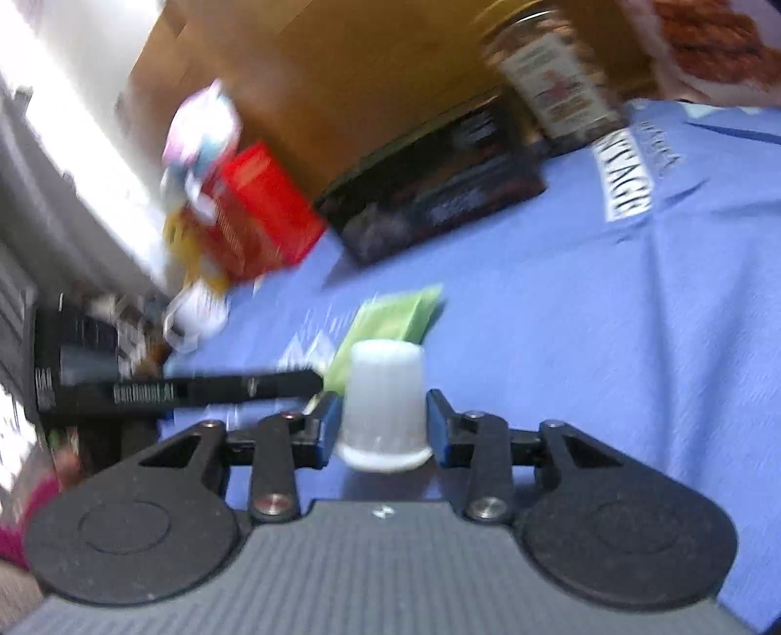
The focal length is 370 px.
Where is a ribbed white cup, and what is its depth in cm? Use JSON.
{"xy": [383, 406], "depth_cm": 12.7}
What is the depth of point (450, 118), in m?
0.247
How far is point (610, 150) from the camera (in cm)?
21.9
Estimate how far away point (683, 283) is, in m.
0.106
